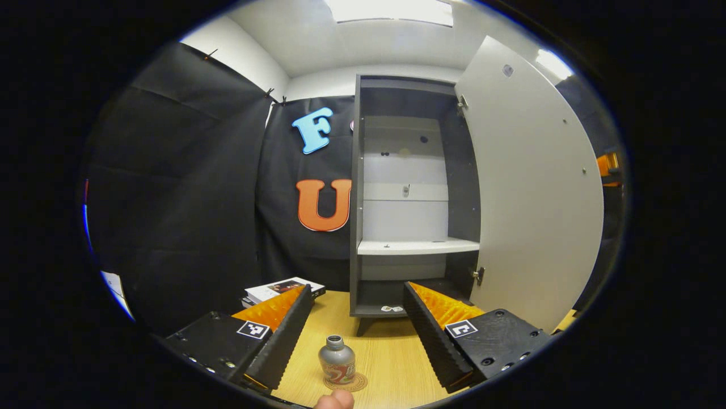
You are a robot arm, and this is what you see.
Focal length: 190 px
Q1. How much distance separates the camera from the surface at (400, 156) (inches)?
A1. 27.6 in.

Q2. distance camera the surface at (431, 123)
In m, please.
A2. 0.706 m.

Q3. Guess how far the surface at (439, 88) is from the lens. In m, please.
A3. 0.454 m.

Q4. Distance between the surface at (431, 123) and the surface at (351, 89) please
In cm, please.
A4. 112.5 cm.

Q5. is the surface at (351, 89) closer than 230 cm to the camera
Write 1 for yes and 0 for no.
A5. 1

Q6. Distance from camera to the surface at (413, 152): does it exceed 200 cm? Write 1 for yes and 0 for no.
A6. 0

